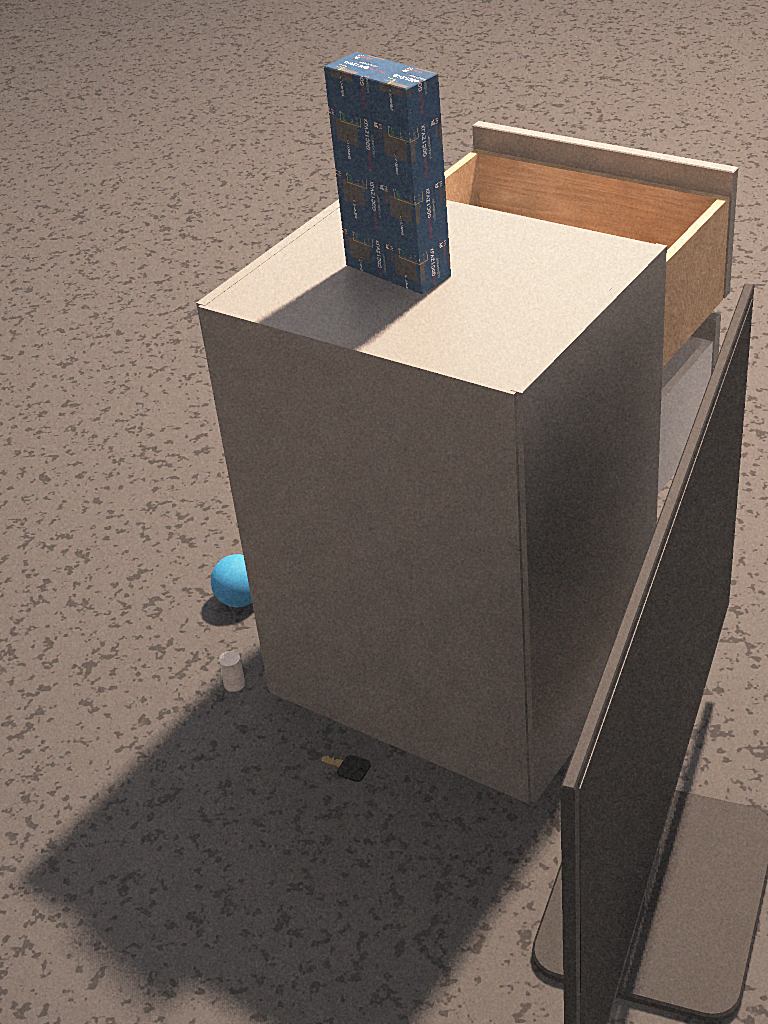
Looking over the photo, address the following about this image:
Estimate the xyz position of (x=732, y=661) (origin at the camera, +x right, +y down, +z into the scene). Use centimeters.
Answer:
(34.6, 14.9, 145.2)

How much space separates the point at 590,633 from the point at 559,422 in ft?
0.886

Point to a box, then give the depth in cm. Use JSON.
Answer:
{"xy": [390, 169], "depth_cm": 113.4}

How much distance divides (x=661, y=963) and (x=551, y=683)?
0.816ft

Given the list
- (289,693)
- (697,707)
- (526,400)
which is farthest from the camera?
(289,693)

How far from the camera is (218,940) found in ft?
4.074

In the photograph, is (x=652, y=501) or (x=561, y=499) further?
(x=652, y=501)

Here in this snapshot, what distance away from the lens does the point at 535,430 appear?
1.097m

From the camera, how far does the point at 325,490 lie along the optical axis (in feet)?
4.074

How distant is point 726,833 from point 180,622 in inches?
24.31

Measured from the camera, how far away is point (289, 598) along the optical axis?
1.361m

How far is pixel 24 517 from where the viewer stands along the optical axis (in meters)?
1.743

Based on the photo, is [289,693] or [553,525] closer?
[553,525]

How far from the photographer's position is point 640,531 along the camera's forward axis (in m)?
1.361

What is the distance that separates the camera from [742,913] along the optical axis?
120.7 centimetres

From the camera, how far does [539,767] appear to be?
1.313m

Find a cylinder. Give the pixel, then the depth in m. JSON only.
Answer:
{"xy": [231, 671], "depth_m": 1.461}

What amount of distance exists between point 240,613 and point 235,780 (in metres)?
0.239

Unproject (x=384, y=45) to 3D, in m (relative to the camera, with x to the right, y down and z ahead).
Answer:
(0.001, -0.918, 2.875)
